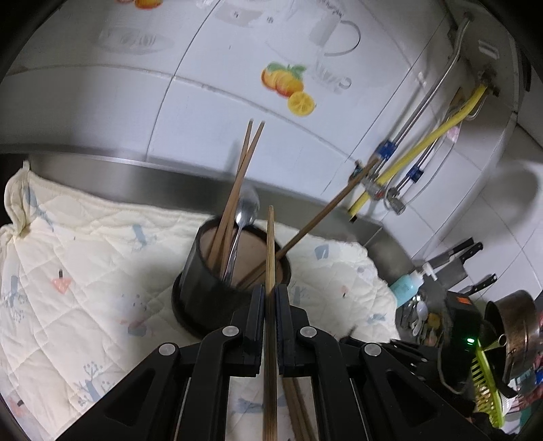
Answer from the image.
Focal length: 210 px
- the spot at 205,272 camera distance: 164 millimetres
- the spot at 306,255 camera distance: 428 millimetres
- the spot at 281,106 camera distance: 249 millimetres
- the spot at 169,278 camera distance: 248 millimetres
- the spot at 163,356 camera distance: 61 millimetres
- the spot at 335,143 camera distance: 331 millimetres
